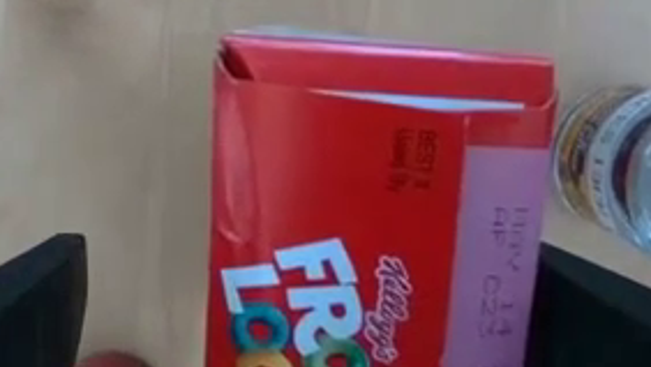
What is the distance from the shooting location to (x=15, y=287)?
0.082 meters

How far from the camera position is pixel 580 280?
95 mm

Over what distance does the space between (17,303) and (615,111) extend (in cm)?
15.8

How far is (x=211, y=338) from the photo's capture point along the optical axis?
0.298 ft

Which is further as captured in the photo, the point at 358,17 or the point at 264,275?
the point at 358,17

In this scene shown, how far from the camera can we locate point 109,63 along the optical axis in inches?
8.02

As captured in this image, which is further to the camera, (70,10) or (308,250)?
(70,10)

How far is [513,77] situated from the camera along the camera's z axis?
0.090 metres

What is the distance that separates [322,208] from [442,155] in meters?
0.015

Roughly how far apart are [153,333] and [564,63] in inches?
5.50

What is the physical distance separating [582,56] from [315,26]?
0.074 m

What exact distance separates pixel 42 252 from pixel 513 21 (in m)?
0.157

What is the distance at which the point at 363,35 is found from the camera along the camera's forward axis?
0.209m

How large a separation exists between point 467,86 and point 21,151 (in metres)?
0.156

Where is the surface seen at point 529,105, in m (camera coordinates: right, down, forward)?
(0.023, -0.009, 0.090)

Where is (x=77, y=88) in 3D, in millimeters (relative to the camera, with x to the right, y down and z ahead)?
(-71, -27, 204)

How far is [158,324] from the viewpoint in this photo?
0.713 feet

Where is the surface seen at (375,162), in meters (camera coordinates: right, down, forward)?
(0.005, -0.002, 0.087)

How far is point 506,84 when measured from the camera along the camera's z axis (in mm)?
90

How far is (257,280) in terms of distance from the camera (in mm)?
88

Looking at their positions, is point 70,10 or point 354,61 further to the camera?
point 70,10
